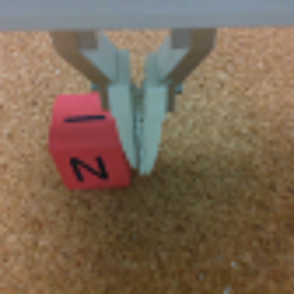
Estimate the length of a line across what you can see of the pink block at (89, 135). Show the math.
Real size ≈ 4.5 cm
Opposite edges: (89, 96), (89, 187)
Size in the image = 187 - 96 = 91 px
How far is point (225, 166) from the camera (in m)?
0.201
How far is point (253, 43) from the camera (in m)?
0.263
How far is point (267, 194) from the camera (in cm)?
18.9
